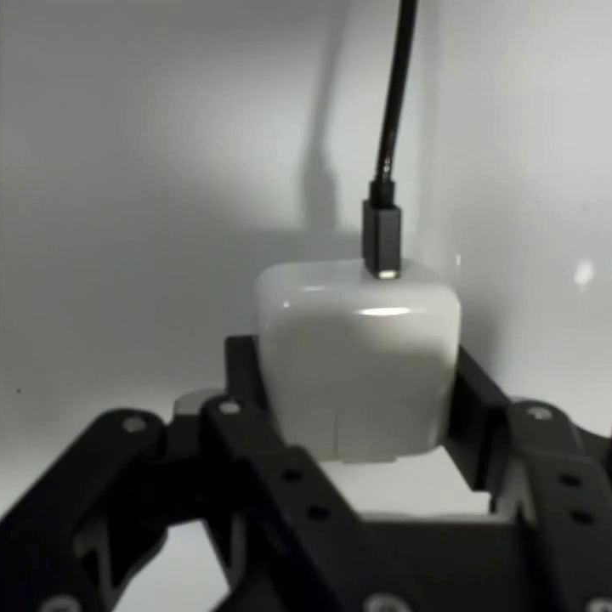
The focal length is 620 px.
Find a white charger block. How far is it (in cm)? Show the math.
Location: (359, 340)
Endpoints: (358, 258), (358, 463)
Apparent span = 463 − 258 = 205 px
True span ≈ 5.1 cm
Depth = focal length × true span / apparent span = 620 × 5.1 / 205 = 15.4 cm
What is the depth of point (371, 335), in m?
0.145
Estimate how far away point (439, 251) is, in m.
0.173
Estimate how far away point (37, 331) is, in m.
0.230
